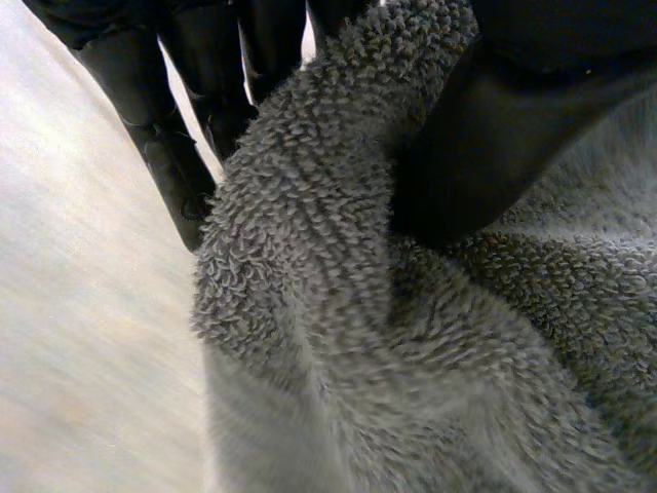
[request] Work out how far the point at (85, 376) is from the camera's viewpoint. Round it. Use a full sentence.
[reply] Measured from the camera, the point at (85, 376) is 46 centimetres away.
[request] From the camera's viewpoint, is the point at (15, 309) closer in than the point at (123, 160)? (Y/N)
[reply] Y
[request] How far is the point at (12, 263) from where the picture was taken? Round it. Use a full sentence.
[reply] The distance from the camera to the point at (12, 263) is 47 centimetres.
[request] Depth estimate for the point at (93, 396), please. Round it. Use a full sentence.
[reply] The camera is separated from the point at (93, 396) by 45 centimetres.
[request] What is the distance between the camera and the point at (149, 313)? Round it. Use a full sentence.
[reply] The distance between the lens and the point at (149, 313) is 50 centimetres.
